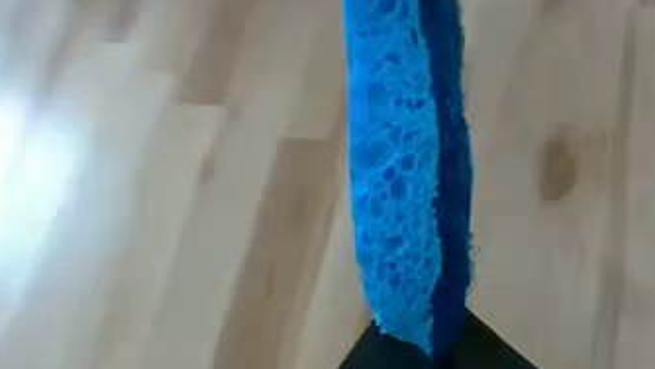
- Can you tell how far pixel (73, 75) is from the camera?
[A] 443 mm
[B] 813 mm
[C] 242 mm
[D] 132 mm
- A
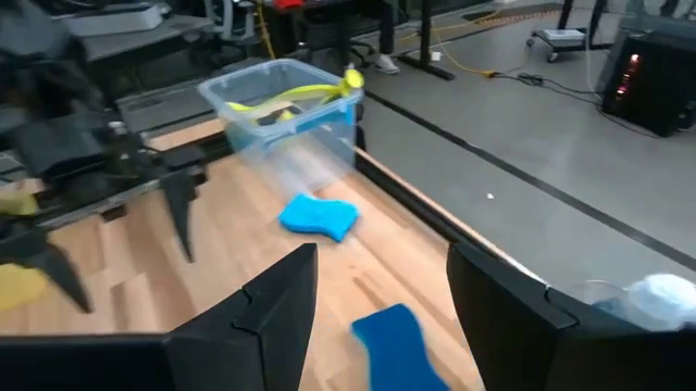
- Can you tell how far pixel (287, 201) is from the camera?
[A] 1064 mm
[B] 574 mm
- B
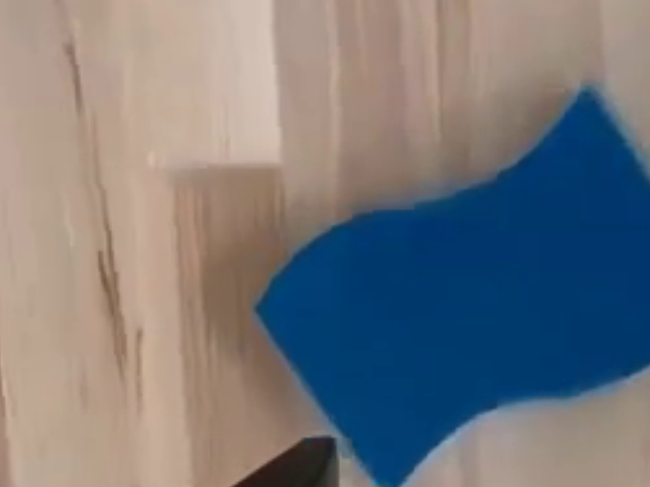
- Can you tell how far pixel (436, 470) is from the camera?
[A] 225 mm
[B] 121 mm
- A
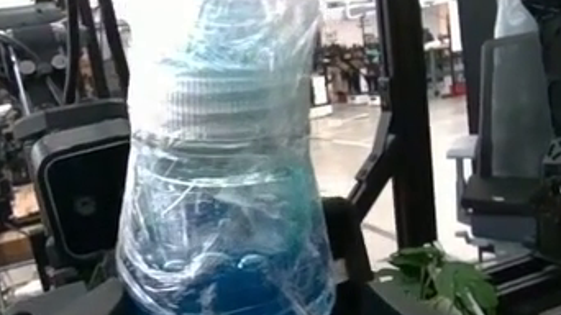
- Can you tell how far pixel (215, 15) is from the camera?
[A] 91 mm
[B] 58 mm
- A
